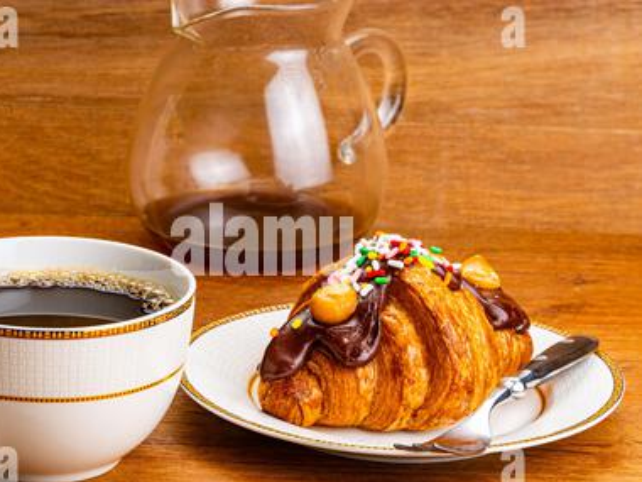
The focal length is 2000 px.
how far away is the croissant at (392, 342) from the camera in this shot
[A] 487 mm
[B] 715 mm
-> [B] 715 mm
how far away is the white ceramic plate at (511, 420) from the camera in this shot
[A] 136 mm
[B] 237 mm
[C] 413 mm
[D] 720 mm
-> [D] 720 mm
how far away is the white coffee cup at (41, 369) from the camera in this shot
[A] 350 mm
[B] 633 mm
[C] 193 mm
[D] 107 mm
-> [B] 633 mm
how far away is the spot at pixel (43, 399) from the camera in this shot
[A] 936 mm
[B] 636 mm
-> [B] 636 mm
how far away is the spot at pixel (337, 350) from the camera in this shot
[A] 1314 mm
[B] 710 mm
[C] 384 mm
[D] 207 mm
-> [B] 710 mm
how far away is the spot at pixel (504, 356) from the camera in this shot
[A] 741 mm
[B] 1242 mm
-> [A] 741 mm
